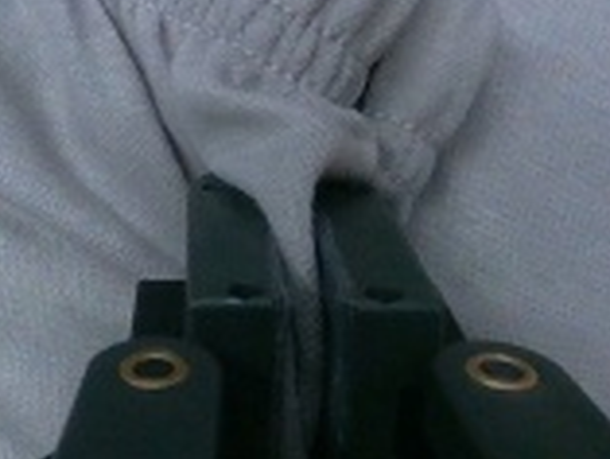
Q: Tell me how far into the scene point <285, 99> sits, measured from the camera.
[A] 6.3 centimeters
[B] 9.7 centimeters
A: B
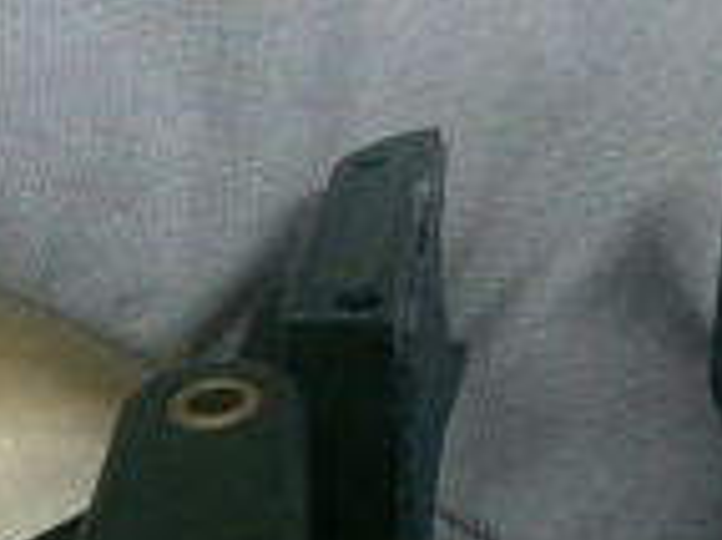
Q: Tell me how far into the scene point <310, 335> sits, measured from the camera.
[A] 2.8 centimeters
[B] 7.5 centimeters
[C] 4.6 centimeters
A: B
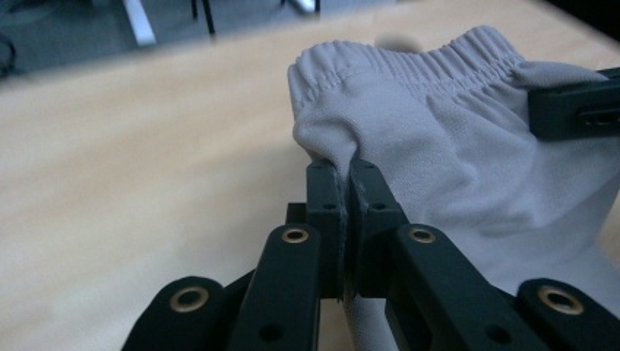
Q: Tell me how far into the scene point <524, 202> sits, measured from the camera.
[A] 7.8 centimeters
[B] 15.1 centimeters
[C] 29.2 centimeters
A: B
